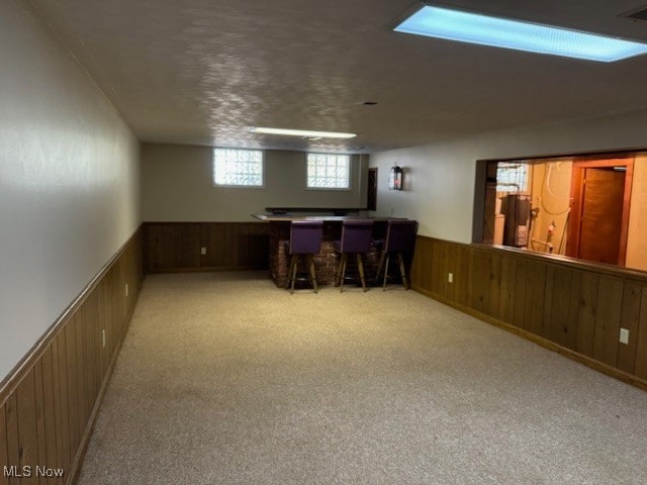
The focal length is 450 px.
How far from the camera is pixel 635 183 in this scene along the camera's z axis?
204 inches

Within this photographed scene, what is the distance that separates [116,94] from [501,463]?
3510 millimetres

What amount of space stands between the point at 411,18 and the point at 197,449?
2350mm

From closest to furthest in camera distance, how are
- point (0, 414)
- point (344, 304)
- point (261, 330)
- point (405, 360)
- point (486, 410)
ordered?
point (0, 414), point (486, 410), point (405, 360), point (261, 330), point (344, 304)

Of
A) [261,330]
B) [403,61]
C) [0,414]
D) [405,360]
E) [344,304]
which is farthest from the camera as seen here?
[344,304]

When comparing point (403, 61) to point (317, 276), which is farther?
point (317, 276)

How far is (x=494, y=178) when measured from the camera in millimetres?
5379

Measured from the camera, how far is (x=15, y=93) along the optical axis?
1.50m

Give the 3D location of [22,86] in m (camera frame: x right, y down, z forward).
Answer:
(-1.04, -0.54, 1.57)

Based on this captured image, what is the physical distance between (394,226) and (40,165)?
5.01 m

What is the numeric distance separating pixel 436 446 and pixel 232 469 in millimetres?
1128

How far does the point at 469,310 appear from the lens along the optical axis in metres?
5.39

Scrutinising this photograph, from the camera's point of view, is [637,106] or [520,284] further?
[520,284]

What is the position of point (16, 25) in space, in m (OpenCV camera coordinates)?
(-1.04, -0.73, 1.53)

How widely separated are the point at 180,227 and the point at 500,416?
19.5ft

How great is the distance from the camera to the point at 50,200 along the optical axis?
6.15ft

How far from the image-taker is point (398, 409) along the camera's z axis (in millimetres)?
2975

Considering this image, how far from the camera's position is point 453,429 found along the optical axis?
274cm

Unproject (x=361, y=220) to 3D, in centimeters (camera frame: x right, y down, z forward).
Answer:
(53, -30, 632)

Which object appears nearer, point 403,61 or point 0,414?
point 0,414

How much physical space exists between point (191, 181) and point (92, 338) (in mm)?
5091

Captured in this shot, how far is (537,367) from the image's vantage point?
12.4ft

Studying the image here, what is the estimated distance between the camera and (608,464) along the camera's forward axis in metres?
2.43
